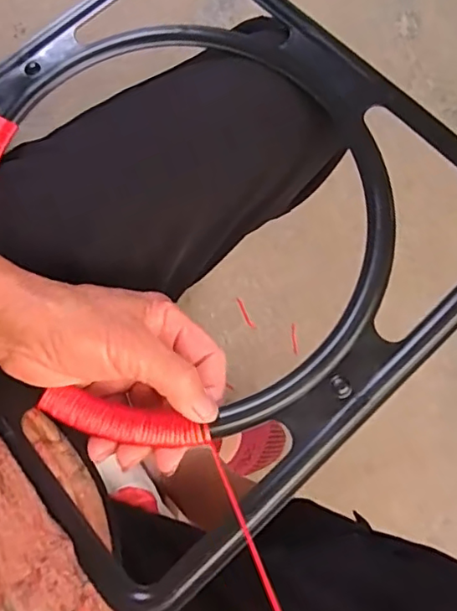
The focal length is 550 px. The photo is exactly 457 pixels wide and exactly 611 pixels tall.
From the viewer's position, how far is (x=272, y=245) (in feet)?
2.95

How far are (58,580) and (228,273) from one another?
0.67 meters

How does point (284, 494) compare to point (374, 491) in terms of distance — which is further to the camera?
point (374, 491)

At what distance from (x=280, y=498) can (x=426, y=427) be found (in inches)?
26.57

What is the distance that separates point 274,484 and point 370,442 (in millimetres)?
639

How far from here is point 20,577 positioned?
26.1 centimetres

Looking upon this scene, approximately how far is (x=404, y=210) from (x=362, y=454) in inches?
15.13

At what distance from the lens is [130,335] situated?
286mm

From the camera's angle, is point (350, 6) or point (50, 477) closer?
point (50, 477)

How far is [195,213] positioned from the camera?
0.36m

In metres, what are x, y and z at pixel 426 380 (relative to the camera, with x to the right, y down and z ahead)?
(0.314, 0.112, 0.950)

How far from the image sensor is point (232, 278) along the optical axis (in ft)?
2.98

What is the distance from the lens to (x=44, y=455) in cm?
31.9

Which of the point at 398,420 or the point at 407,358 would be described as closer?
the point at 407,358

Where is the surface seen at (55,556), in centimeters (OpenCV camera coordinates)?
(-8.6, 12.1, 28.2)

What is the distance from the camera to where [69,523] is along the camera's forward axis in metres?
0.30

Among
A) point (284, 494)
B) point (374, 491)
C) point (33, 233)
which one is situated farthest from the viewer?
point (374, 491)

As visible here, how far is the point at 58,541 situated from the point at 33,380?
81 millimetres

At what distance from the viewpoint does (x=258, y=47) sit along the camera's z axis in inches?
14.28

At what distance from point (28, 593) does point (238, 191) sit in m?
0.25

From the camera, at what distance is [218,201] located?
0.37 metres

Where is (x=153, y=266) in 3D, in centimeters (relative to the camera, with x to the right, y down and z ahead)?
(-5.3, -2.9, 37.9)

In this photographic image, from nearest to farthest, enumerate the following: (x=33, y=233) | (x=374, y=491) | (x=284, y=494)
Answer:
(x=284, y=494), (x=33, y=233), (x=374, y=491)
